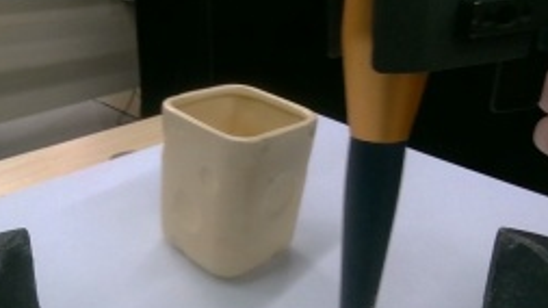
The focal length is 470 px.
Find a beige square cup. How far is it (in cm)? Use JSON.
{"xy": [239, 176], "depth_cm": 27.8}
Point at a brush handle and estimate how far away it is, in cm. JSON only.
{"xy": [367, 248], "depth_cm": 15.9}
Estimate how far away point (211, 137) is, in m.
0.28
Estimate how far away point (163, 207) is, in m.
0.34
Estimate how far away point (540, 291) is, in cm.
7.6
